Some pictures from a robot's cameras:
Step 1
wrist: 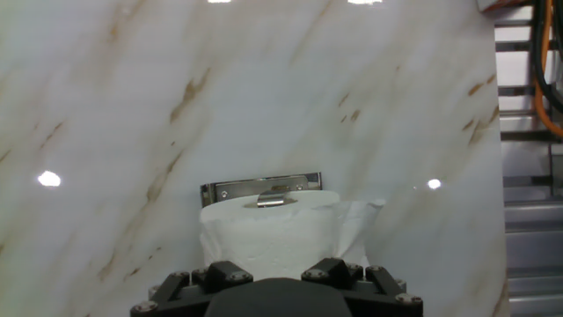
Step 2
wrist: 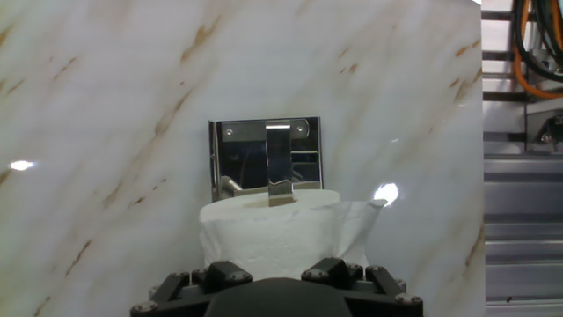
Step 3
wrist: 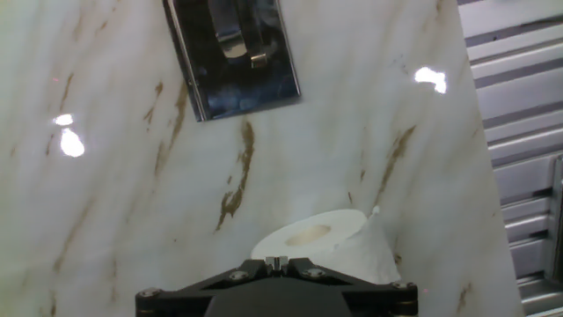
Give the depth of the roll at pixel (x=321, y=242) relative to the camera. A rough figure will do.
roughly 308 millimetres
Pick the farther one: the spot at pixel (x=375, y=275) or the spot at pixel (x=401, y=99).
the spot at pixel (x=401, y=99)
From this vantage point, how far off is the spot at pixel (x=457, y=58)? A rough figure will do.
roughly 373 millimetres
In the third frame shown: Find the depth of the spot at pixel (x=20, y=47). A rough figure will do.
roughly 374 millimetres
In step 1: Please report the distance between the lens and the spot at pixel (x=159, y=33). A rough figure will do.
roughly 343 millimetres
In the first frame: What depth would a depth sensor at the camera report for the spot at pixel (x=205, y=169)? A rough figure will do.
roughly 343 millimetres
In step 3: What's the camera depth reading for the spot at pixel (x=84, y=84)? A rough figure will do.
roughly 377 millimetres
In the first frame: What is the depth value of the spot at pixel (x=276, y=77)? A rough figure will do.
roughly 346 millimetres
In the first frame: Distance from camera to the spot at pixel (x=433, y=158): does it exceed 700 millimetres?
no
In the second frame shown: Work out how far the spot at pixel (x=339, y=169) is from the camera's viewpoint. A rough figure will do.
roughly 371 millimetres
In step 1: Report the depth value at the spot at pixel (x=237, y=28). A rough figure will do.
roughly 345 millimetres
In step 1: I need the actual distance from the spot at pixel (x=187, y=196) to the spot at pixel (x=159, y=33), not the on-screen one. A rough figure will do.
roughly 143 millimetres
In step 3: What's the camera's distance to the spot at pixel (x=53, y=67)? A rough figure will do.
roughly 376 millimetres
